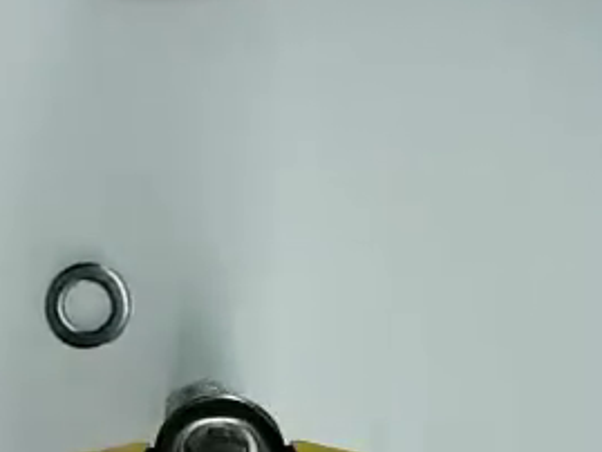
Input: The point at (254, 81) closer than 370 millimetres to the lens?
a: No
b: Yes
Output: b: Yes
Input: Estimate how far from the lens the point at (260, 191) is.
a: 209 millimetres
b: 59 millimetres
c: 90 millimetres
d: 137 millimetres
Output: a: 209 millimetres
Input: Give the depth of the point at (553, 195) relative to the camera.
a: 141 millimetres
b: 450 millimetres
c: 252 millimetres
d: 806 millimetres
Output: c: 252 millimetres
